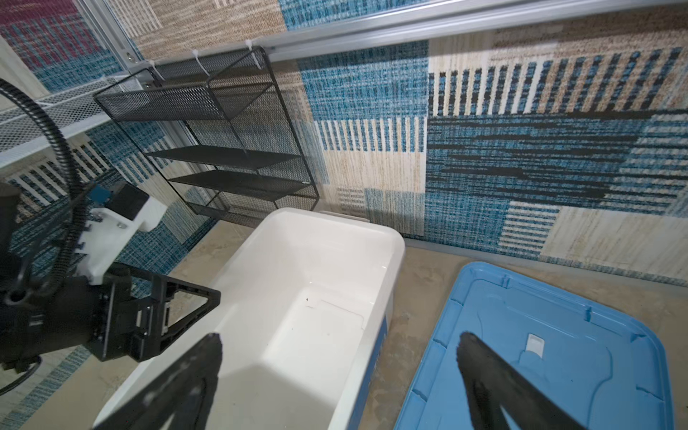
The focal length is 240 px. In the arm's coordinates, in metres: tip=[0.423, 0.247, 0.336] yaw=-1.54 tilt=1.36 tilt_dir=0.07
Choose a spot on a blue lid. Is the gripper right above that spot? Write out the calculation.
Blue lid: at (600, 372)
Where the gripper would land: below the picture
Offset right in the picture ≈ 0.281 m
Offset up in the picture ≈ 0.075 m
Picture right, in the arm's axes = (cos(yaw), sin(yaw)) = (cos(-1.54), sin(-1.54)) = (0.031, -1.000)
Picture up, in the arm's axes = (-sin(yaw), cos(yaw)) = (1.000, 0.031)
Move = offset right × picture right + offset up × picture up = 0.281 × (0.031, -1.000) + 0.075 × (1.000, 0.031) = (0.084, -0.279) m
Target = tip + move = (0.423, 0.247) + (0.084, -0.279) = (0.507, -0.032) m
Distance to move = √(0.084² + (-0.279)²) = 0.291 m
Lined up (within 0.02 m)? 0.291 ≥ 0.02, so no
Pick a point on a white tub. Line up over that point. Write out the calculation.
White tub: at (299, 318)
Where the gripper would land: below the picture
Offset right in the picture ≈ -0.137 m
Offset up in the picture ≈ 0.195 m
Picture right, in the arm's axes = (cos(yaw), sin(yaw)) = (cos(-1.54), sin(-1.54)) = (0.031, -1.000)
Picture up, in the arm's axes = (-sin(yaw), cos(yaw)) = (1.000, 0.031)
Move = offset right × picture right + offset up × picture up = -0.137 × (0.031, -1.000) + 0.195 × (1.000, 0.031) = (0.191, 0.143) m
Target = tip + move = (0.423, 0.247) + (0.191, 0.143) = (0.614, 0.390) m
Distance to move = √(0.191² + 0.143²) = 0.239 m
Lined up to begin with (within 0.02 m)? 0.239 ≥ 0.02, so no
